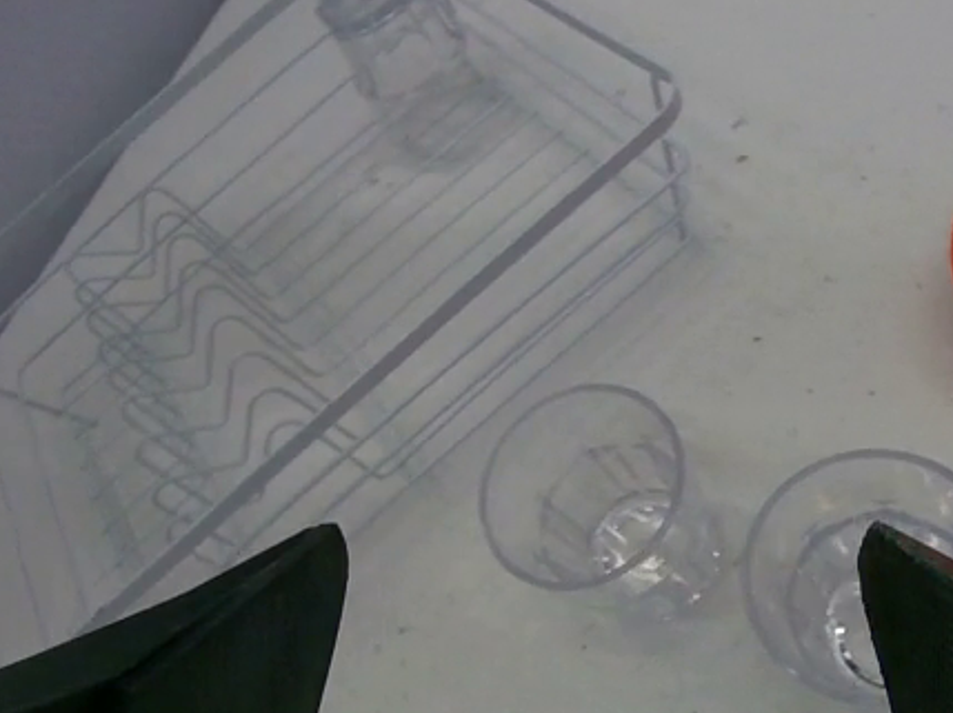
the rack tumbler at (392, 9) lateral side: Left
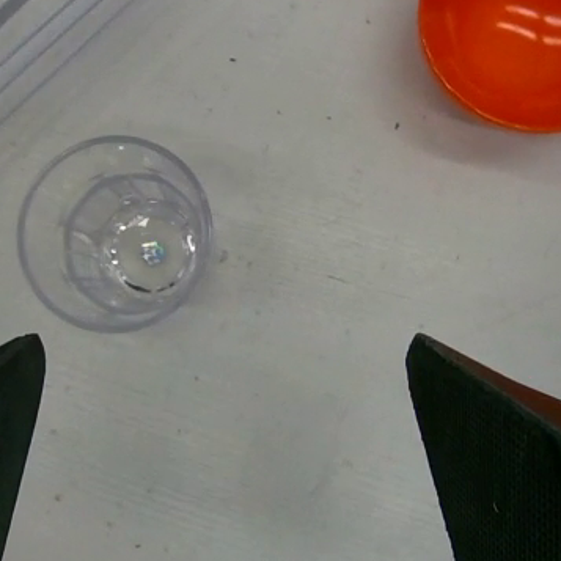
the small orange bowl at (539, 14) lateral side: Right
